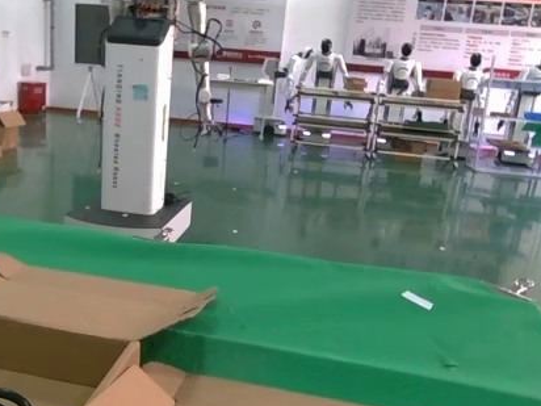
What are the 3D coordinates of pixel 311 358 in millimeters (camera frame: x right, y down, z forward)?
(39, 150, 501)

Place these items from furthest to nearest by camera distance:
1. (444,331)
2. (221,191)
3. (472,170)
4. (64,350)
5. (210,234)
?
(472,170)
(221,191)
(210,234)
(444,331)
(64,350)

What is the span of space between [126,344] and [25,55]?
707.7 cm

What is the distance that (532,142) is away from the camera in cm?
574.8

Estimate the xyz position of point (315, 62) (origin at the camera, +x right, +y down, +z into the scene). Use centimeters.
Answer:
(50.3, -160.0, 596.8)

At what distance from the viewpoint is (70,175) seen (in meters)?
4.199

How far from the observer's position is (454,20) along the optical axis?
6.119m

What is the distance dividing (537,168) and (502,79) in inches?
41.64

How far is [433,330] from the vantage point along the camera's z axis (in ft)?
2.019

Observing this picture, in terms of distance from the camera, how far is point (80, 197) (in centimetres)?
367.1

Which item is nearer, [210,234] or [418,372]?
[418,372]

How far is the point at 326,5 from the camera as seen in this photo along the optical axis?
6.229m

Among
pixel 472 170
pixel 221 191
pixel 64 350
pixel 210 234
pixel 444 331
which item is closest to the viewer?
pixel 64 350

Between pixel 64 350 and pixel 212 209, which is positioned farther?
pixel 212 209

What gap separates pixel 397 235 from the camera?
3537 mm

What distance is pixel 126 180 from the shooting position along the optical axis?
8.359 ft

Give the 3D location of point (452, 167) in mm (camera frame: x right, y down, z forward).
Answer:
(1954, -382, 5789)

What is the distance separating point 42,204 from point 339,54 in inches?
160.71

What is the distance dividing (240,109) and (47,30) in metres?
2.882

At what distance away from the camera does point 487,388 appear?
1.625ft

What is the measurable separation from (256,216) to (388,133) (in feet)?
9.158

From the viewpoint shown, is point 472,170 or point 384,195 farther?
point 472,170

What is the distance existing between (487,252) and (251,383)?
10.514ft
